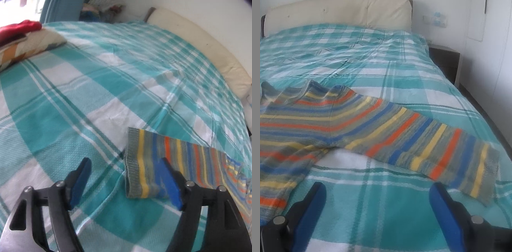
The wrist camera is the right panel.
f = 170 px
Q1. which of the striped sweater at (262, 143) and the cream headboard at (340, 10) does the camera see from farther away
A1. The cream headboard.

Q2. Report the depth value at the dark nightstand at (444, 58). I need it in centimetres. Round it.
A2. Approx. 137 centimetres.

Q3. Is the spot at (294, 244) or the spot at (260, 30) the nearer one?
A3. The spot at (294, 244).

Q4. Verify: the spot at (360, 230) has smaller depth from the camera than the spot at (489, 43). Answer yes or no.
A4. Yes.

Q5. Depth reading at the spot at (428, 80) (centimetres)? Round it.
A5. Approx. 44 centimetres.

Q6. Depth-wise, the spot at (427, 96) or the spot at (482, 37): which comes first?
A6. The spot at (427, 96).

